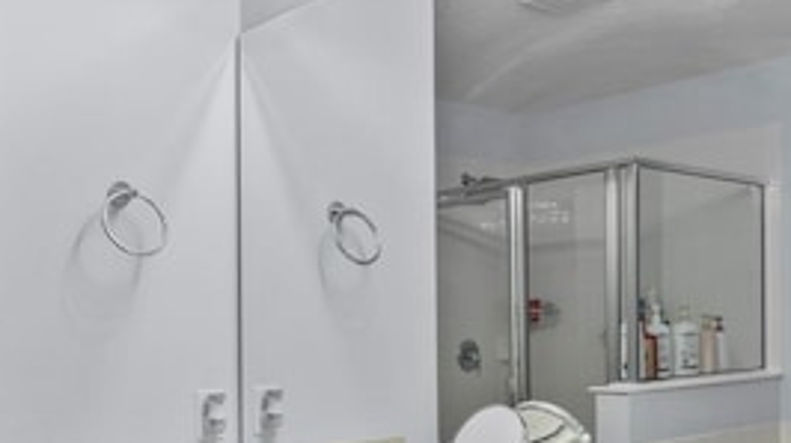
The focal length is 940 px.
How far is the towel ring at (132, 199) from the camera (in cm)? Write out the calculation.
Edges: (128, 181), (128, 258)
True size ≈ 17.1 cm
Apparent size = 258 − 181 = 77 px
Depth = focal length × true size / apparent size = 940 × 17.1 / 77 = 208.8 cm
